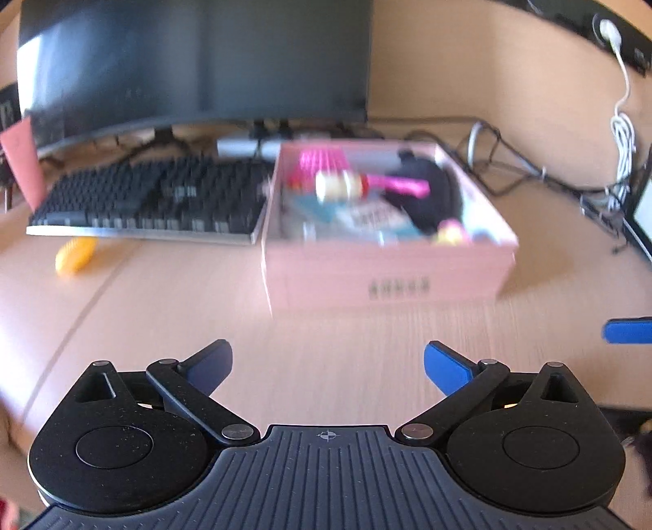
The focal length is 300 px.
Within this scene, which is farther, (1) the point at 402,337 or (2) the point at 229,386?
(1) the point at 402,337

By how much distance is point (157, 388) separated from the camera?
7.5cm

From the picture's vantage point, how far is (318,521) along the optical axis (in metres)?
0.037

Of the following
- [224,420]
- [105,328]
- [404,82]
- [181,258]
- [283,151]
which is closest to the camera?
[224,420]

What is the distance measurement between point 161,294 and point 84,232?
191 mm

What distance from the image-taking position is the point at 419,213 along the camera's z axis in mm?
279

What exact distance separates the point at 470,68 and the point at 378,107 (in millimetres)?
164

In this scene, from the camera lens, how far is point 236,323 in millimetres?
231

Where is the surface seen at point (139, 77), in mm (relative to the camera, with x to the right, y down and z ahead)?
(-274, -282, 316)

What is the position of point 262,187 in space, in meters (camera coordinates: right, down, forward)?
(-0.070, -0.089, 0.317)

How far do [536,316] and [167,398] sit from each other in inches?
11.44

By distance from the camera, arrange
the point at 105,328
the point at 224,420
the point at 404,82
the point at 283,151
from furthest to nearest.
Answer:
the point at 404,82
the point at 283,151
the point at 105,328
the point at 224,420

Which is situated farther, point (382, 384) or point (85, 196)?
point (85, 196)

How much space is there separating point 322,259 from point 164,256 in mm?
188

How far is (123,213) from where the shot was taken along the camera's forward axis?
0.298 m

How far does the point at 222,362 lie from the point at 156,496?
8.7cm

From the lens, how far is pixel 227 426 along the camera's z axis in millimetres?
62

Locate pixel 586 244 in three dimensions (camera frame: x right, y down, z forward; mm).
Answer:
(372, -38, 319)

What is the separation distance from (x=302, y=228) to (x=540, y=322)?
24.1 cm

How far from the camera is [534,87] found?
1.094 ft

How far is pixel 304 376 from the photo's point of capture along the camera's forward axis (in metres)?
0.201

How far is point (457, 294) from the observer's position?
0.771ft

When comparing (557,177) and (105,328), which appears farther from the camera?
(557,177)
